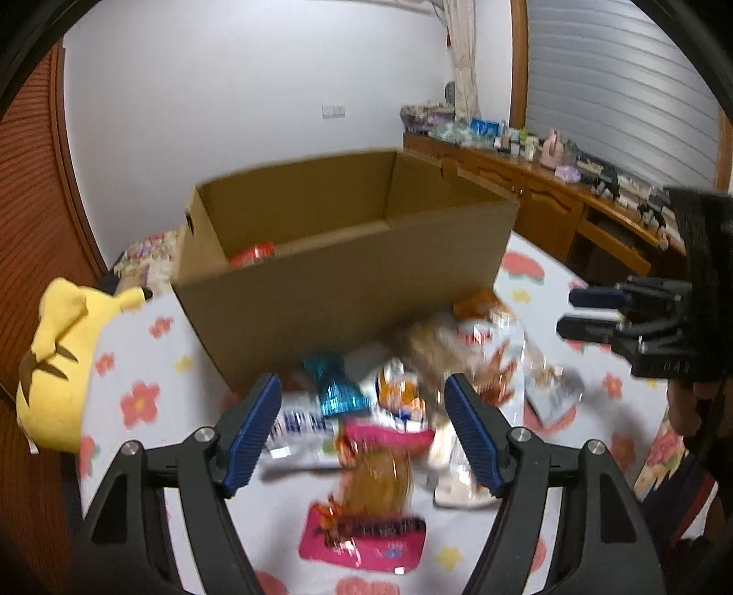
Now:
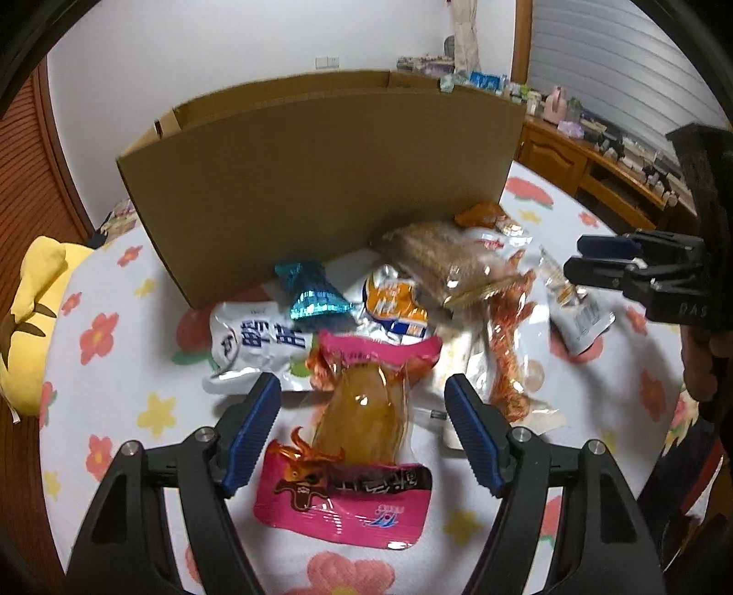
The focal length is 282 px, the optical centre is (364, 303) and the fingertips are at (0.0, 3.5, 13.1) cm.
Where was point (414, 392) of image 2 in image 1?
[414, 467]
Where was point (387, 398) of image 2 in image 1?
[395, 472]
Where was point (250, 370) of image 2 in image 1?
[292, 449]
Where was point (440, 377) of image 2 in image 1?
[434, 456]
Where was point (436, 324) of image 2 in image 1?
[432, 413]
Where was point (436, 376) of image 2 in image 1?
[431, 455]
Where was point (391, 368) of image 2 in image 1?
[398, 452]
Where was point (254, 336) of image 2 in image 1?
[294, 425]
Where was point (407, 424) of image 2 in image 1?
[409, 490]
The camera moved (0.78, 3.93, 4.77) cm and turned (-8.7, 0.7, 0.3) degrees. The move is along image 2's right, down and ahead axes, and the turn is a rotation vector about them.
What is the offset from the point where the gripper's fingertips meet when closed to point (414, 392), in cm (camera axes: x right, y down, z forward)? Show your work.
Match in image 1: (414, 467)
Lens distortion: too large to triangulate
Depth by eye ≈ 13.5 cm
Right of the camera ≈ 2.5 cm
Down from the camera ≈ 4.5 cm
Offset = (right, down, depth) - fingertips = (2.5, 4.5, 13.5) - (0.0, 3.5, 13.1) = (2.5, 1.0, 0.4) cm
Would the fingertips close on that exact spot? maybe
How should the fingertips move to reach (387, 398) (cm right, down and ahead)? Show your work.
Match in image 1: (395, 472)
Lens distortion: too large to triangulate
Depth by eye ≈ 11.1 cm
Right of the camera ≈ 0.9 cm
Down from the camera ≈ 3.9 cm
Offset = (right, down, depth) - fingertips = (0.9, 3.9, 11.1) - (0.0, 3.5, 13.1) = (0.9, 0.4, -2.0) cm
Would the fingertips close on that exact spot? yes
